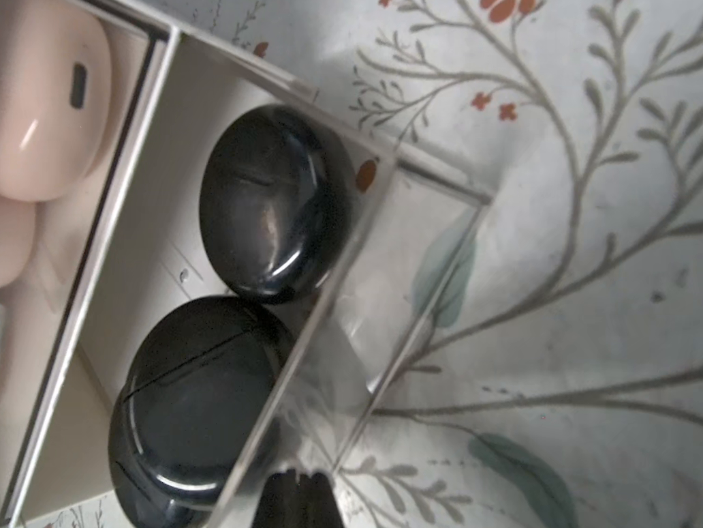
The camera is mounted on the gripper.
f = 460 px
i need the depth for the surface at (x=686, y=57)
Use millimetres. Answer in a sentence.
The surface at (x=686, y=57) is at a depth of 88 millimetres.

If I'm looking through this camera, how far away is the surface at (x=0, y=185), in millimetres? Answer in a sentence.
The surface at (x=0, y=185) has a depth from the camera of 96 millimetres.

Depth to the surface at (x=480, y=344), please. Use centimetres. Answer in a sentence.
The z-distance from the camera to the surface at (x=480, y=344) is 10.8 centimetres.

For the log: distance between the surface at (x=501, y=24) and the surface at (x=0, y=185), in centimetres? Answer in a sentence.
The distance from the surface at (x=501, y=24) to the surface at (x=0, y=185) is 12.0 centimetres.

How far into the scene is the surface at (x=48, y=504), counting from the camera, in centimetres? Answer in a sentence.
The camera sees the surface at (x=48, y=504) at a depth of 14.7 centimetres.

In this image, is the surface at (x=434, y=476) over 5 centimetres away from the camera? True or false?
true

